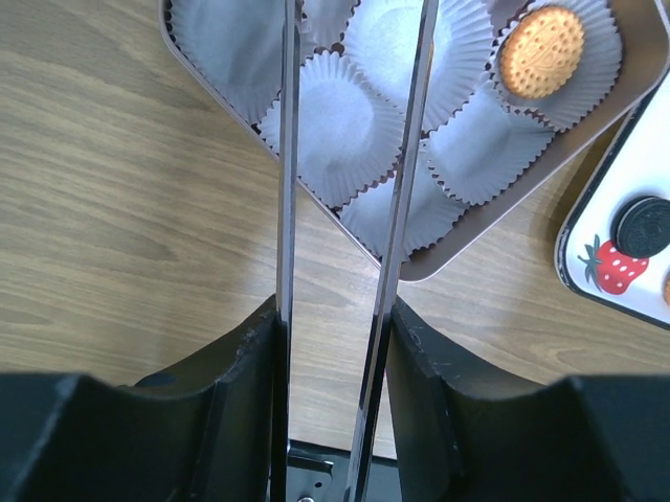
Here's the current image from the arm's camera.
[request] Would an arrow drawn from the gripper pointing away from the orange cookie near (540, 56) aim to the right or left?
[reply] Left
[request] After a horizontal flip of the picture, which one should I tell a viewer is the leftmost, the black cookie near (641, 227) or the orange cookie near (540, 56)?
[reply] The black cookie
